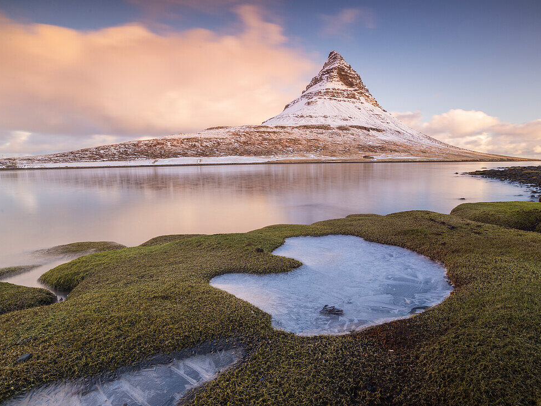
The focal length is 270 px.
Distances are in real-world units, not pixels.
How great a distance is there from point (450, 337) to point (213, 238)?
25.0 feet

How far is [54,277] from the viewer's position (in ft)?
25.5

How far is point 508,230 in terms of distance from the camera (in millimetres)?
8984

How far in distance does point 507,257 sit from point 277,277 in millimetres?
5667

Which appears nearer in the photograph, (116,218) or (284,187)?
(116,218)

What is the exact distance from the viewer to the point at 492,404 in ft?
8.82

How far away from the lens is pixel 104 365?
3679 millimetres

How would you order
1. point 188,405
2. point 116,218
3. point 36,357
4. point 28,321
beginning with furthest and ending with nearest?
point 116,218 → point 28,321 → point 36,357 → point 188,405

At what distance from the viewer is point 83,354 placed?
380 centimetres

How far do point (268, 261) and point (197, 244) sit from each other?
290 cm

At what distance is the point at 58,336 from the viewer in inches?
163

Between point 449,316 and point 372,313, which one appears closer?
point 449,316

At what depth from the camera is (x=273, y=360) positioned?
11.6 ft

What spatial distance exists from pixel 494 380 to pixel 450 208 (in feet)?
66.0

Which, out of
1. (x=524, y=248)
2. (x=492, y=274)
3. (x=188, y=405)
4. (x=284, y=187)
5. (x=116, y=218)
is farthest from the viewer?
(x=284, y=187)

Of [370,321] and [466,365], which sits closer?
[466,365]

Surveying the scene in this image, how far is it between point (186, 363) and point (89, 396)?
1111 mm

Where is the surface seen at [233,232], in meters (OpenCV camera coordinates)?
(-1.97, 1.58, 14.70)

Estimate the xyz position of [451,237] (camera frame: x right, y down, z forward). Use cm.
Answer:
(593, 112, 859)

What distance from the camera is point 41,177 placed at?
2411 inches

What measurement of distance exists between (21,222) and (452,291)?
22463mm

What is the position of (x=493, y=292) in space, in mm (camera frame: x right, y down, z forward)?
(4061, 1626, 4733)

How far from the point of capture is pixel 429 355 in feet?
11.3
